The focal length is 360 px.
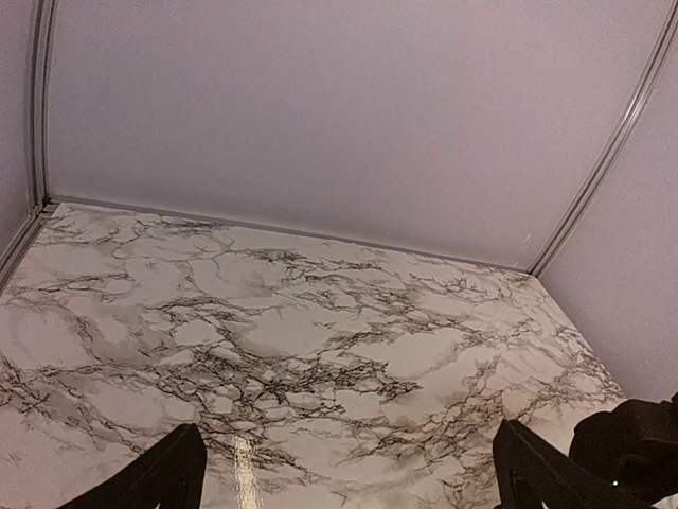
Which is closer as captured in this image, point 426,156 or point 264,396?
point 264,396

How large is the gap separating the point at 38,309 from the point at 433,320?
22.61 inches

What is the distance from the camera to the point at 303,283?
53.5 centimetres

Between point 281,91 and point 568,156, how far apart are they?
2.244 feet

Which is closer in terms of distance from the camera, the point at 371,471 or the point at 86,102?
the point at 371,471

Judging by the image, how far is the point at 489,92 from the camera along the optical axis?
59.6 centimetres

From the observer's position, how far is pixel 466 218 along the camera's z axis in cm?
76.8

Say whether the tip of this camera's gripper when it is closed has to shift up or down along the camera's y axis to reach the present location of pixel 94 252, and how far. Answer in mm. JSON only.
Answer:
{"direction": "up", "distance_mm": 66}

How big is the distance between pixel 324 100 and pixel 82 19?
421mm

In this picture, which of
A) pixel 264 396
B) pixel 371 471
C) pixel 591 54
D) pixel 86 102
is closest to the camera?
pixel 371 471

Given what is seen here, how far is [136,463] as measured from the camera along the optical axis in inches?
2.61

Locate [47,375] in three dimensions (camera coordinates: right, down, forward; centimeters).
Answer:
(-30.2, 11.5, 26.2)

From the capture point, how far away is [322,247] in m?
0.63

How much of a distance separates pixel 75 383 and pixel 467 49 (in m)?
0.74

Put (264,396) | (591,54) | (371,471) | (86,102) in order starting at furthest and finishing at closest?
(591,54), (86,102), (264,396), (371,471)

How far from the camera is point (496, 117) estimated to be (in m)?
0.63

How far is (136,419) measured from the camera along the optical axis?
0.28 meters

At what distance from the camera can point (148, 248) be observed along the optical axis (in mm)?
466

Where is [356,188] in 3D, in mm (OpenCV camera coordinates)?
(20, -137, 654)

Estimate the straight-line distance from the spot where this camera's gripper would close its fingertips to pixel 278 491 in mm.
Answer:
251

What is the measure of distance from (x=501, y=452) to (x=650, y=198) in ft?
2.99

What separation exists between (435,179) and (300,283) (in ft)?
1.15

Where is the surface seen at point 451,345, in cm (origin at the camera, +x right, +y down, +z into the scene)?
(16.8, 13.1, 54.0)

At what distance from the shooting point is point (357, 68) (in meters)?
0.52

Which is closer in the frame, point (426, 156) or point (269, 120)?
point (269, 120)

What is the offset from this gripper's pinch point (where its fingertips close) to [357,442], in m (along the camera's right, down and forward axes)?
(0.012, 0.141, 0.258)

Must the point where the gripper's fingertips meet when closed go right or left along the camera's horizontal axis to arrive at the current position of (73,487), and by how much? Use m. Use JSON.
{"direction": "left", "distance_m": 0.231}
